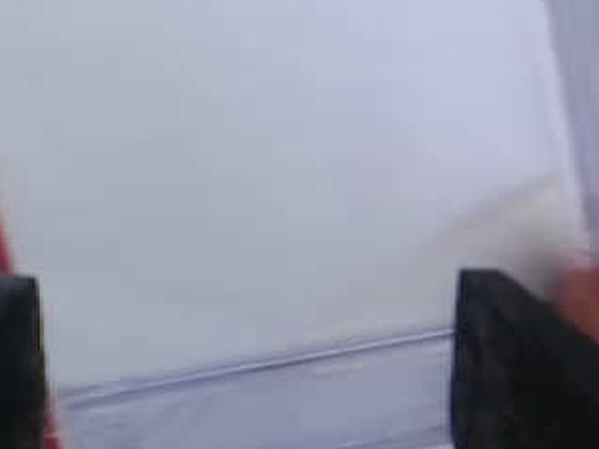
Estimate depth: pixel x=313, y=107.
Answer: 24.4cm.
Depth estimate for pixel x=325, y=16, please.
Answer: 23.7cm.
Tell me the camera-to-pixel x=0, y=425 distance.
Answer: 10.3cm.
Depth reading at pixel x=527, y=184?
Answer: 25.4cm.
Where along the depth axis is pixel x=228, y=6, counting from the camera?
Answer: 23.5cm.
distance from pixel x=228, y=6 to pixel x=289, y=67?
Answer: 2.2cm.
